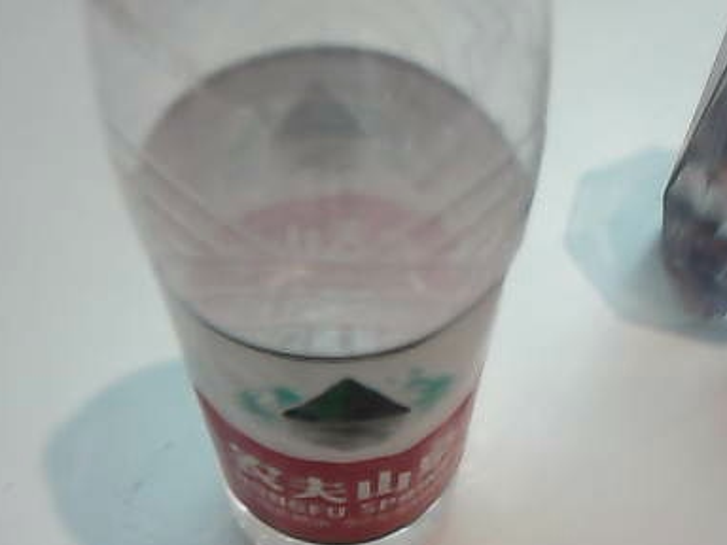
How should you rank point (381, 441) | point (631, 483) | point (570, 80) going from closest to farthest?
point (381, 441), point (631, 483), point (570, 80)

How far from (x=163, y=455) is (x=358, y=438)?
0.387ft

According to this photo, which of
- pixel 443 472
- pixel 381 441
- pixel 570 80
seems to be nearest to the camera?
pixel 381 441

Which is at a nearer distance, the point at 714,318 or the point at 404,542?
the point at 404,542

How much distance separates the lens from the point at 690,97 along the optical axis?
33.7 centimetres

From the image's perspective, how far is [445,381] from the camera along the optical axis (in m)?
0.15

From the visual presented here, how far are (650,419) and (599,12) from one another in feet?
0.62

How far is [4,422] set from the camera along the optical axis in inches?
10.22

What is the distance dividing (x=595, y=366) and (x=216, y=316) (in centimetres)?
17.5

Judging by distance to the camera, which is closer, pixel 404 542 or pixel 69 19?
pixel 404 542

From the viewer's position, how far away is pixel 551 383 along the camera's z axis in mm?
266

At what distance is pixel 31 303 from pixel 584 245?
184 millimetres

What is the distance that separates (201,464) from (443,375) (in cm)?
12.9

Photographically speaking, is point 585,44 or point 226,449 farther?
point 585,44

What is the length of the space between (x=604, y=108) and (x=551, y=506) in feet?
0.54

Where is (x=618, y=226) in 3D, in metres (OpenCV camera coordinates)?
(0.091, -0.017, 0.301)

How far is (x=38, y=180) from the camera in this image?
311 millimetres

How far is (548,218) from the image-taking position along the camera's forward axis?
0.993 feet

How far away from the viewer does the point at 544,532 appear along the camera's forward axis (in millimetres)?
240

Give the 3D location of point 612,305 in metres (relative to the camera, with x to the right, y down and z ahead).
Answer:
(0.083, 0.011, 0.282)

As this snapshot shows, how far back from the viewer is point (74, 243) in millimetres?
296

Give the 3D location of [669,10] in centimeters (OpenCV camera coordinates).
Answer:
(13.1, -11.2, 36.5)

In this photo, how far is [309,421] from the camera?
0.15 metres
